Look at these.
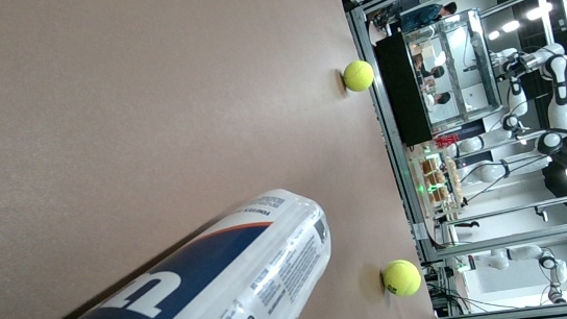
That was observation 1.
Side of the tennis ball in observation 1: right.
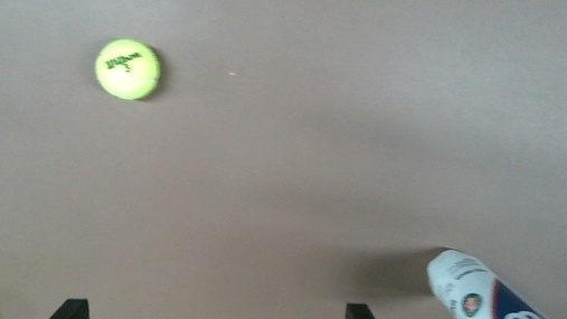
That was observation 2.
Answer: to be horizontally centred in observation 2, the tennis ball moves right.
